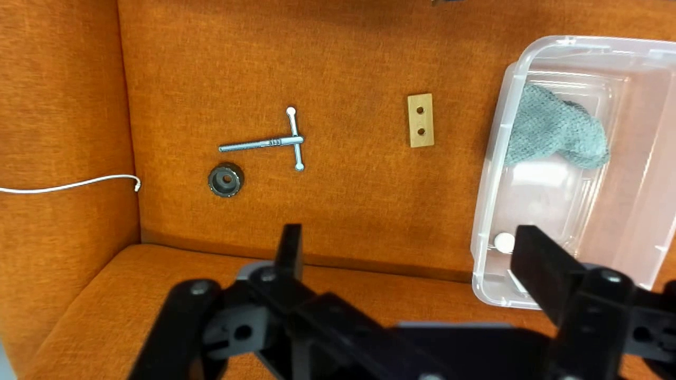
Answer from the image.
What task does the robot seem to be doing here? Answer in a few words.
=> Tidying small items into a bin
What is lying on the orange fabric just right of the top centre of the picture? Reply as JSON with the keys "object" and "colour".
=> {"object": "small rectangular block with two holes", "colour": "light tan"}
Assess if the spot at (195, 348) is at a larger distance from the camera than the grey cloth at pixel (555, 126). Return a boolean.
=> False
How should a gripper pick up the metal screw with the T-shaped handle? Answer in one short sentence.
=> Close the jaws across the middle of its threaded shaft and lift it straight up.
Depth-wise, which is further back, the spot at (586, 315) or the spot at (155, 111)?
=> Of the spot at (586, 315) and the spot at (155, 111), the more distant from the viewpoint is the spot at (155, 111).
